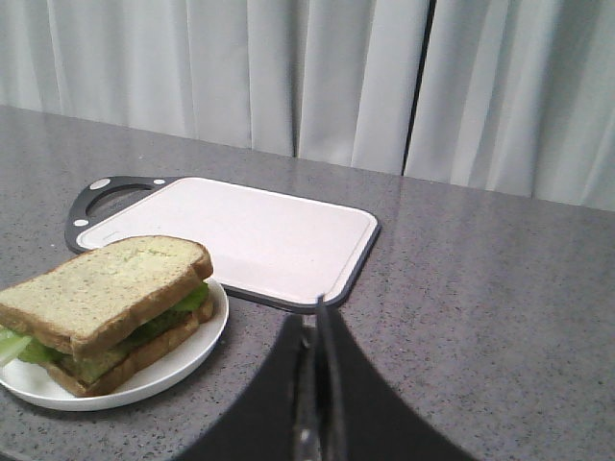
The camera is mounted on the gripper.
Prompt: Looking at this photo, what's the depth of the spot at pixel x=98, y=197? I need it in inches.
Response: Roughly 24.4 in.

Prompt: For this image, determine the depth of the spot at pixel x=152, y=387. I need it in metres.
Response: Approximately 0.326 m.

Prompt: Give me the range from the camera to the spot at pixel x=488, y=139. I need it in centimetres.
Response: Roughly 75.3 cm from the viewpoint.

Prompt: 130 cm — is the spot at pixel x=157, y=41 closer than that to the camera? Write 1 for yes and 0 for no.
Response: 1

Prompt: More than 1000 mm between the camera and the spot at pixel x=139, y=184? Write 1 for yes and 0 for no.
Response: 0

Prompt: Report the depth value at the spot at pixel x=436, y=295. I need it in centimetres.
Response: Around 48.3 cm.

